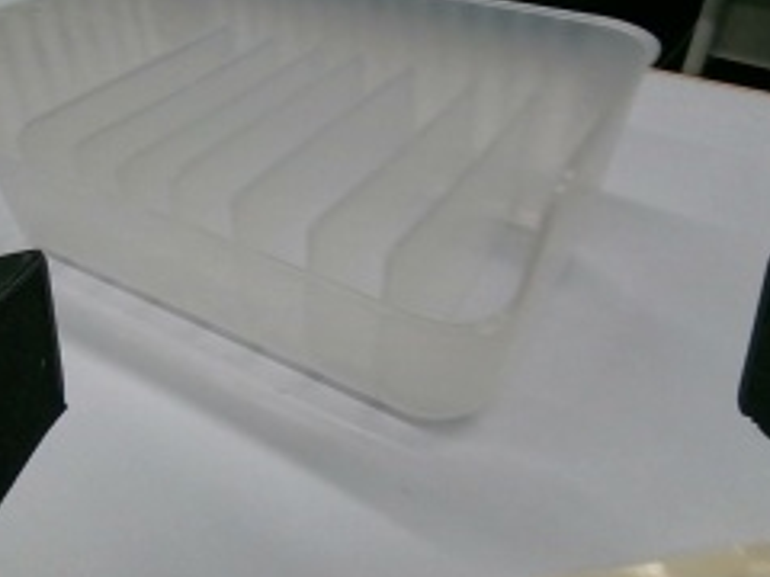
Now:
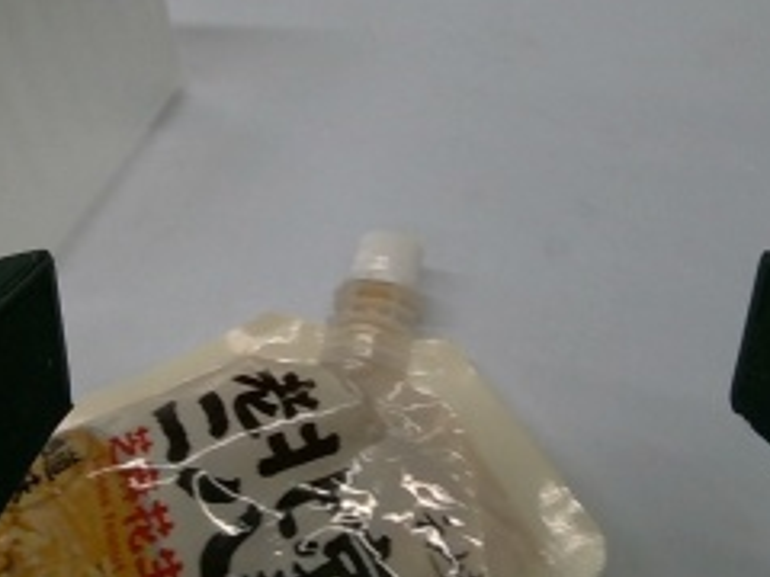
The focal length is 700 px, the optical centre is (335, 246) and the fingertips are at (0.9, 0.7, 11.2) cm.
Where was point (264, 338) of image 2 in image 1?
[761, 563]
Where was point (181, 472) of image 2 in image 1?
out of view
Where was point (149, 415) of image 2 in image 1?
out of view
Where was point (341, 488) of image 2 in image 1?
out of view
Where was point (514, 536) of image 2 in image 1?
out of view
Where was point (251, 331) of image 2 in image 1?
[750, 554]
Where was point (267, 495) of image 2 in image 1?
out of view
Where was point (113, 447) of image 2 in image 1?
out of view
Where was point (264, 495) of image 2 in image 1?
out of view
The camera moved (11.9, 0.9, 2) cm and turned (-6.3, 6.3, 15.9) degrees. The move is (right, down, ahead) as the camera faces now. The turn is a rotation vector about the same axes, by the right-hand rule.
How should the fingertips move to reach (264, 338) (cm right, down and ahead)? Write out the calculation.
Match in image 1: (761, 563)
Lens distortion: small
Corrected for the turn = (761, 563) rotated by (6.3, -6.3, -15.9) degrees = (704, 354)
Shift in x = 704 − 264 = 440 px
Pixels from centre = 704 − 335 = 369 px
Depth = (focal length × move right − pixels from centre × move ahead) / shift = (700 × 11.9 − 369 × 2) / 440 = (8330 − 738) / 440 = 7592 / 440 = 17.3 cm
Right of the camera = (x − centre x) × depth / focal length = (264 − 335) × 17.3 / 700 = -1.8 cm
Down from the camera = (y − centre y) × depth / focal length = (338 − 246) × 17.3 / 700 = 2.3 cm
Offset = (right, down, depth) − fingertips = (-1.8, 2.3, 17.3) − (0.9, 0.7, 11.2) = (-2.7, 1.6, 6.1) cm
Would closing now pinch that exact spot? no
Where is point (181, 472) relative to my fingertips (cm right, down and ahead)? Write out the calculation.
Match in image 1: out of view, so can't triangulate
Depth ≈ 13.9 cm
Right of the camera = (x − centre x) × depth / focal length = (181 − 335) × 13.9 / 700 = -3.1 cm
Down from the camera = (y − centre y) × depth / focal length = (472 − 246) × 13.9 / 700 = 4.5 cm
Offset = (right, down, depth) − fingertips = (-3.1, 4.5, 13.9) − (0.9, 0.7, 11.2) = (-4.0, 3.8, 2.7) cm
Would closing now pinch that exact spot? no
